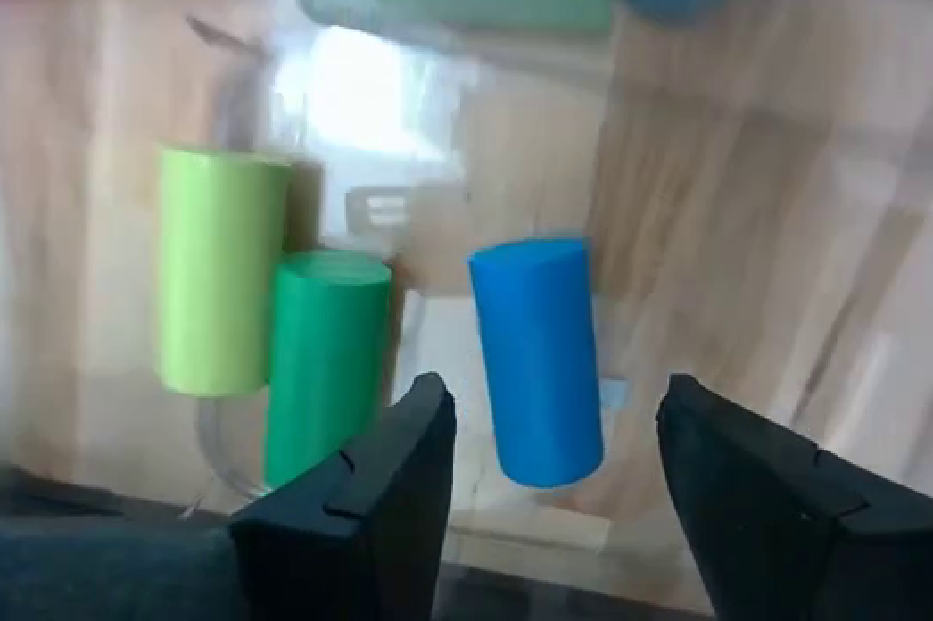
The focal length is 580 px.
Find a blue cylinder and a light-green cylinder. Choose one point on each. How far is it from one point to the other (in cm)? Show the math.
Blue cylinder: at (534, 272), depth: about 13.5 cm
Light-green cylinder: at (220, 186), depth: about 13.1 cm
Gap across the image: about 7.4 cm
Depth gap = 13.5 - 13.1 = 0.4 cm
Straight-line distance = sqrt(gap across the image^2 + depth gap^2) = sqrt(7.4^2 + 0.4^2) = 7.4 cm
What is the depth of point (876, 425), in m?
0.189
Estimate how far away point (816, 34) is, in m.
0.154
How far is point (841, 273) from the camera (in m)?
0.173
